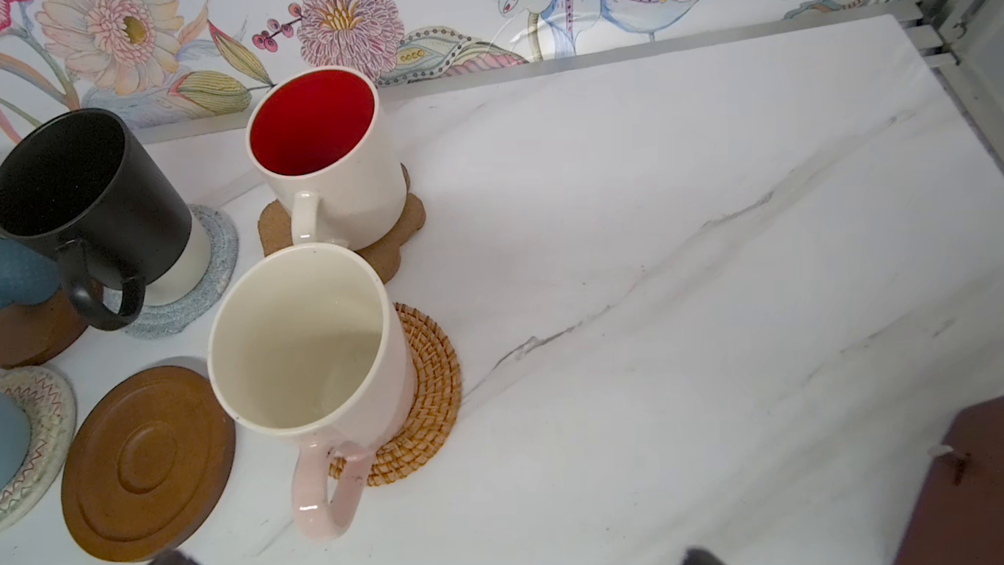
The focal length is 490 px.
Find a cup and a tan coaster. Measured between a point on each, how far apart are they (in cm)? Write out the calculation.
Cup: at (292, 129), depth ≈ 33.0 cm
Tan coaster: at (384, 252), depth ≈ 34.3 cm
Offset in the image plane ≈ 9.7 cm
Depth offset = 34.3 − 33.0 = 1.3 cm
Distance = √(offset in the image plane² + depth offset²) = √(9.7² + 1.3²) = 9.8 cm
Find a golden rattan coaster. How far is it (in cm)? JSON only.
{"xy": [404, 454], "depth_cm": 28.1}
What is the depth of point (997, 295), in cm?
26.6
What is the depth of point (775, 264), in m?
0.30
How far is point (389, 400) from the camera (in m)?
0.22
